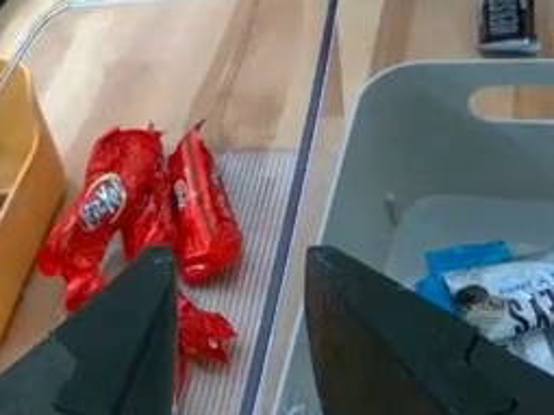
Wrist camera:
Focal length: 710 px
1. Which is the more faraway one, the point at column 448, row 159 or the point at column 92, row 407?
point at column 448, row 159
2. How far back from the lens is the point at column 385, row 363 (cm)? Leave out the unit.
7.8
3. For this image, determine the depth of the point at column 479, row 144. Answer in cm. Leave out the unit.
31.3
